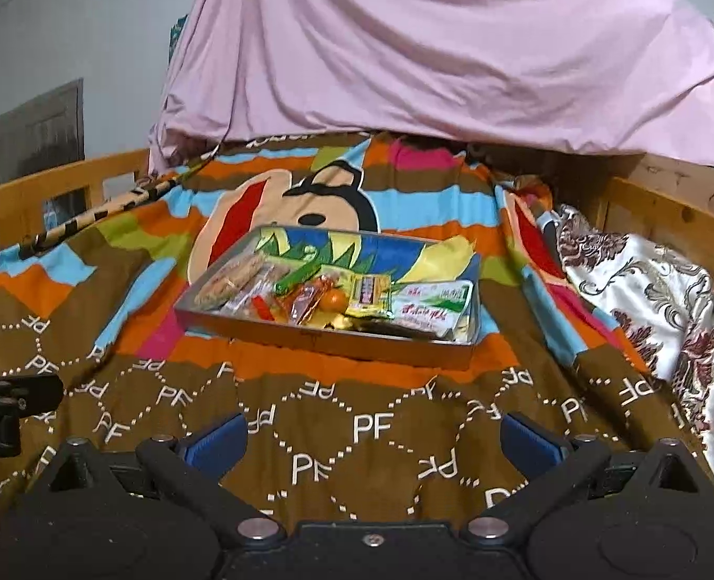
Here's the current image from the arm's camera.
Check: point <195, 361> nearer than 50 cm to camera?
yes
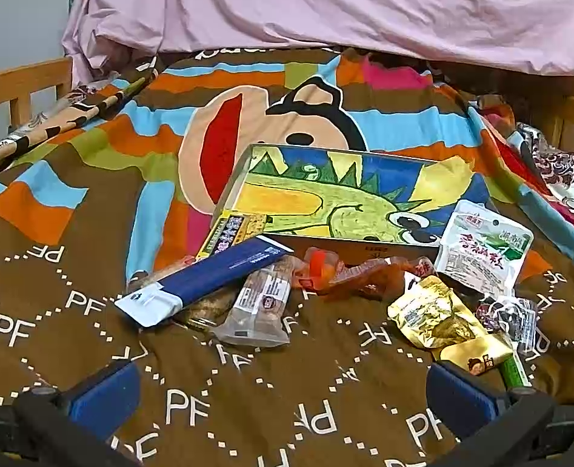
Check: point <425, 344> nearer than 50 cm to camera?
yes
